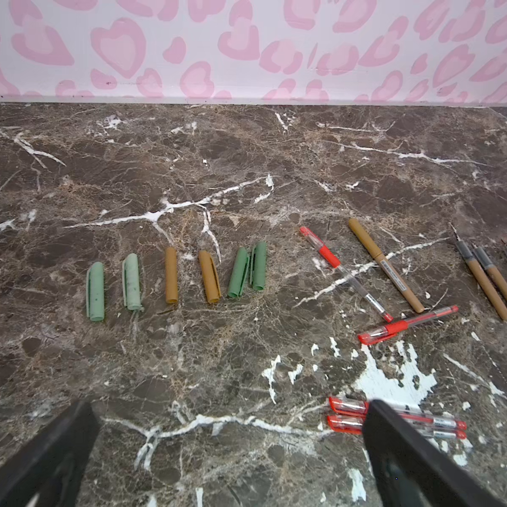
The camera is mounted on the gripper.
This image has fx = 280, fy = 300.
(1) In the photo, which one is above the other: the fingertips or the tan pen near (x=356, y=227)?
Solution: the tan pen near (x=356, y=227)
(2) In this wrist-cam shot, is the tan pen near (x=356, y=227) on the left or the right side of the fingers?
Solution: right
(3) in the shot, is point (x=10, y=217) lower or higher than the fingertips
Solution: higher
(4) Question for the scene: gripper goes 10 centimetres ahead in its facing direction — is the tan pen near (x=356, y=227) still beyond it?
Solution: yes
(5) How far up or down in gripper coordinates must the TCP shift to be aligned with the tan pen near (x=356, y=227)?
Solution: 5.9 centimetres down
